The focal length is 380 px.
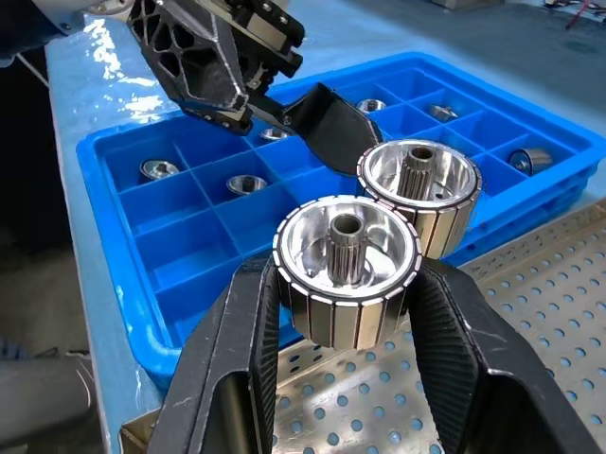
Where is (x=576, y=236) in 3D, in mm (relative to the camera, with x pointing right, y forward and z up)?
(217, 287, -5)

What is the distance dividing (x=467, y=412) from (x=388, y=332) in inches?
1.19

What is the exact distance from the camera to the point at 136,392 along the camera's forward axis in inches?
8.22

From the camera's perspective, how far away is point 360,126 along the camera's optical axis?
172mm

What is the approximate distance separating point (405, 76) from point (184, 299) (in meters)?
0.31

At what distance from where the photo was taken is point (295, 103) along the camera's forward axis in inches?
7.31

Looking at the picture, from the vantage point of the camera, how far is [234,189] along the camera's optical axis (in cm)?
27.3

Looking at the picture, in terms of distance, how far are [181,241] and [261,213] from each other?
0.194ft

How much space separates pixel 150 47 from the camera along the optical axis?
0.357 ft

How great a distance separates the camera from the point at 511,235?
272mm

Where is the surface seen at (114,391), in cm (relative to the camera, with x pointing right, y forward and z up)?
(-10.5, 21.0, -9.1)

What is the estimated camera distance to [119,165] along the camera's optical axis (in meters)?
0.29

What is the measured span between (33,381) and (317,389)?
31.6 cm

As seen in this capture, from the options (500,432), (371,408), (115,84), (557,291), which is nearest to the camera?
(500,432)

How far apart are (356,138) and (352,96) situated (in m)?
0.21

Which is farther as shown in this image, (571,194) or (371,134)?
(571,194)

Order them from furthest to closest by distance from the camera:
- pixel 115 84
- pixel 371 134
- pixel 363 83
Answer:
1. pixel 115 84
2. pixel 363 83
3. pixel 371 134

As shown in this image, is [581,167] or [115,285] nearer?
[115,285]

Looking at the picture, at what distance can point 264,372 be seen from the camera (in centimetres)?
6.4

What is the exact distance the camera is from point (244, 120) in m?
0.18

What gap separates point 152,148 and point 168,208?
55 mm

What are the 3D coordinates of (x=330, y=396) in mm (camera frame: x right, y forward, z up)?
(18, 206, -92)

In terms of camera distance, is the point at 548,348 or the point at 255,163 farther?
the point at 255,163
